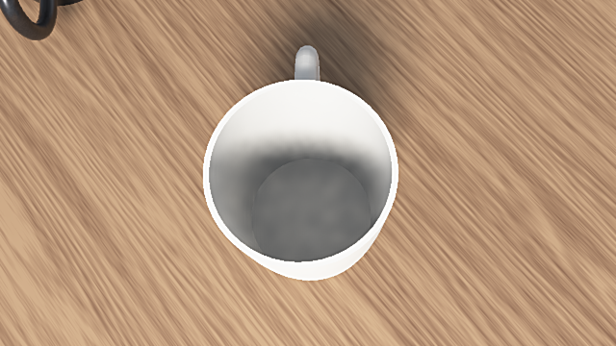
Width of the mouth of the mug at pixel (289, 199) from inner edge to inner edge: 3 inches
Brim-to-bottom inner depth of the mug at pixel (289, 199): 4 inches
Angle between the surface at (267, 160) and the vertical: 3 deg
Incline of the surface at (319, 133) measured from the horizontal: 88 deg
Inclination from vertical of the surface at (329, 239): 90 deg
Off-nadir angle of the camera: 15 deg
